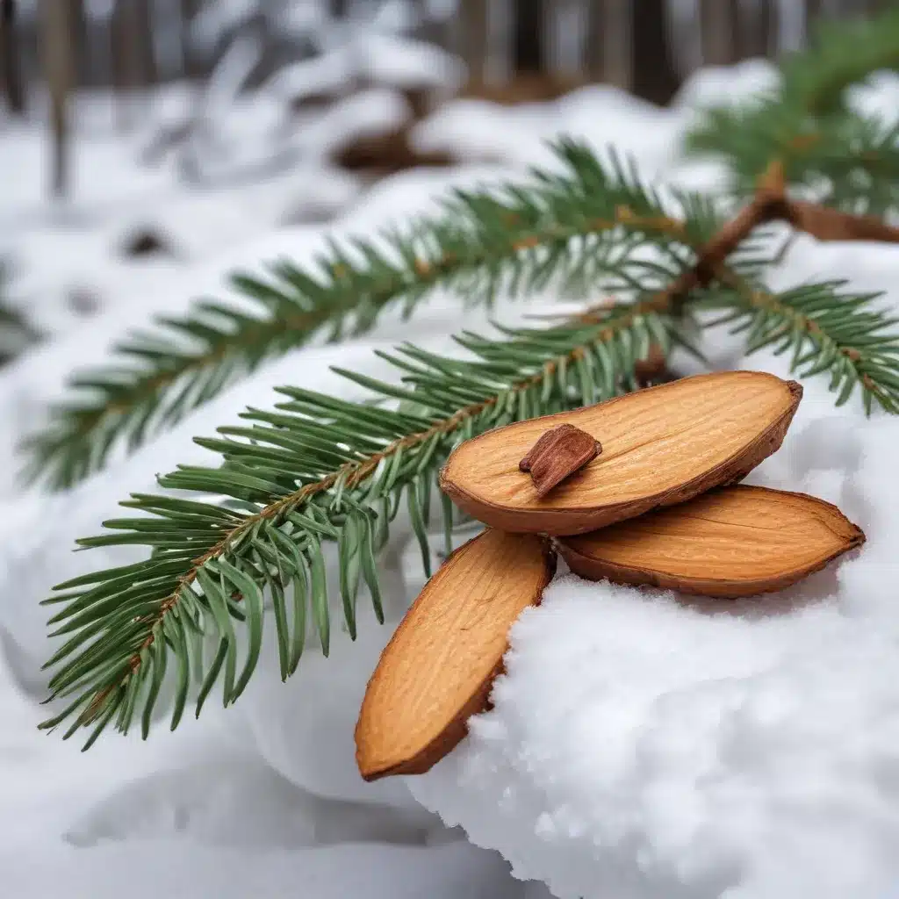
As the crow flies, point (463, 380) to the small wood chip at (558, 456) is 5 centimetres.
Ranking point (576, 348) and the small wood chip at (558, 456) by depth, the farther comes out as point (576, 348).
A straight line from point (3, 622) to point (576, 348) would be 15 centimetres long.
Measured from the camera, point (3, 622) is 31 centimetres away.
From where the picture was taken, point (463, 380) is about 27 centimetres away.
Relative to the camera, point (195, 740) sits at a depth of 30 centimetres.
